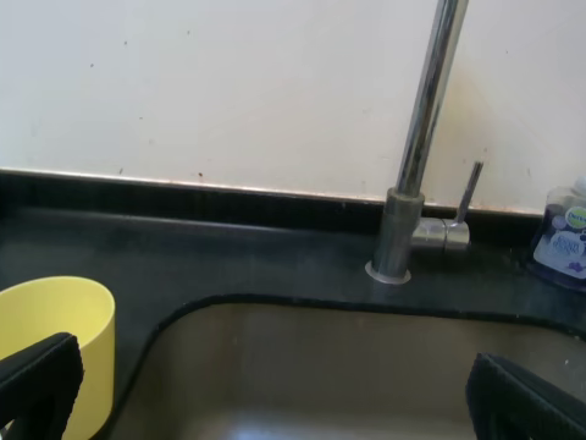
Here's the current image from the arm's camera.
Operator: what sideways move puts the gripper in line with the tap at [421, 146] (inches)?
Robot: 5 in right
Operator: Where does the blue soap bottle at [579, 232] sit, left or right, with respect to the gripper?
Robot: right
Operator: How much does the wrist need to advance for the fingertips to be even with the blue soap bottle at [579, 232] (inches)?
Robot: about 11 in
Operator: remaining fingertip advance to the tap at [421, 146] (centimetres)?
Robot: about 28 cm
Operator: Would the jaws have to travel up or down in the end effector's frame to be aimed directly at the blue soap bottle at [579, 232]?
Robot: down
